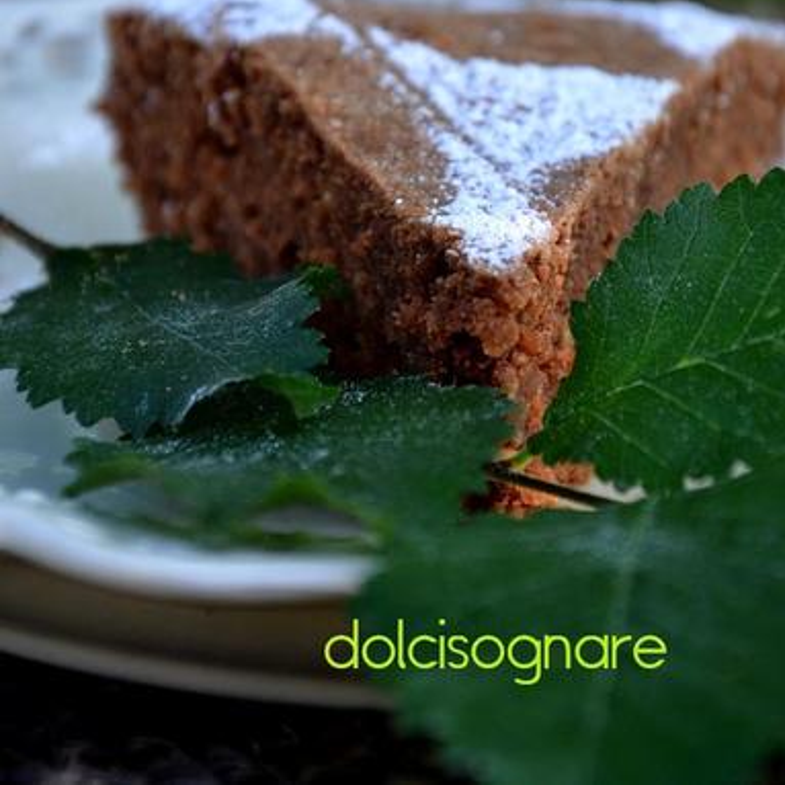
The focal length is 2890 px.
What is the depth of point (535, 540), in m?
0.301
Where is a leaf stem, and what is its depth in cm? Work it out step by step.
Location: (548, 486)
Edge pixels: (488, 470), (617, 503)
Apparent size = √((617 − 488)² + (503 − 470)²) = 133 px
Real size ≈ 1.5 cm
Distance = focal length × real size / apparent size = 2890 × 1.5 / 133 = 32.6 cm
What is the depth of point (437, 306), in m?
0.359
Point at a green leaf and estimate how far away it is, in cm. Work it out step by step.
Location: (310, 456)
Edge pixels: (68, 488), (503, 439)
Apparent size = √((503 − 68)² + (488 − 439)²) = 438 px
Real size ≈ 4.8 cm
Distance = focal length × real size / apparent size = 2890 × 4.8 / 438 = 31.7 cm
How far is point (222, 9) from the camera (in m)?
0.430
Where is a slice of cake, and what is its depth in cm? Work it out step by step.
Location: (435, 150)
Edge pixels: (121, 144), (773, 156)
Apparent size = √((773 − 121)² + (156 − 144)²) = 652 px
Real size ≈ 9.1 cm
Distance = focal length × real size / apparent size = 2890 × 9.1 / 652 = 40.3 cm
